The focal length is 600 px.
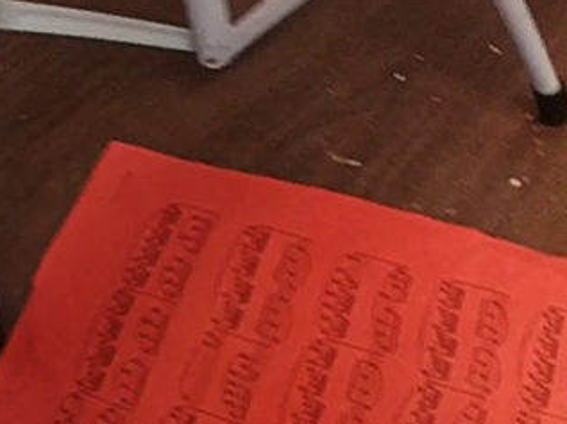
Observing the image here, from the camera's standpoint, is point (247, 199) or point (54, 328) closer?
point (54, 328)

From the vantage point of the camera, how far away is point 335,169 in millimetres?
301

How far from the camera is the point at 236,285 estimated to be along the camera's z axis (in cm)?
26.7

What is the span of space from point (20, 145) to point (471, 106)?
256 mm

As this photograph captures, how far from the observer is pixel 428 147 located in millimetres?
305

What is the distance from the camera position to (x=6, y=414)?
241 mm

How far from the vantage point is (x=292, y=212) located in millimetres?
287

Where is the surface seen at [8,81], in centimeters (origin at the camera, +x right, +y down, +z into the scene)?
(-17.9, -9.1, 36.4)

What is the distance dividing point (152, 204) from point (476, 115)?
17.7 centimetres

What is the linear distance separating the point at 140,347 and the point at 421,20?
257 mm

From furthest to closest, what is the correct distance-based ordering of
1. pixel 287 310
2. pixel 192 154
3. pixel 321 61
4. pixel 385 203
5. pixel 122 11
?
pixel 122 11
pixel 321 61
pixel 192 154
pixel 385 203
pixel 287 310

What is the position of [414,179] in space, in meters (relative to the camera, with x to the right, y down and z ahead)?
(0.064, -0.017, 0.294)

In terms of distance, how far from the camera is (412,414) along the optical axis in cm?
22.9

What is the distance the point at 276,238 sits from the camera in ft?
0.91

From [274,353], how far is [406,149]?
12.7cm

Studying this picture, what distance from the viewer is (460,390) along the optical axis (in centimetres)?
23.3

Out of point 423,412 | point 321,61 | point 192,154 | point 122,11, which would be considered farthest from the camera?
point 122,11

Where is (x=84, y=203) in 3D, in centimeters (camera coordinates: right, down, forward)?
(-10.2, -0.6, 29.9)

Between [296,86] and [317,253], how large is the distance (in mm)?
109

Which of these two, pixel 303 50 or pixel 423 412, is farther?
pixel 303 50

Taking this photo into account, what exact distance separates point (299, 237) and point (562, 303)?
0.12 m

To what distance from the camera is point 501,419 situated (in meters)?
0.23
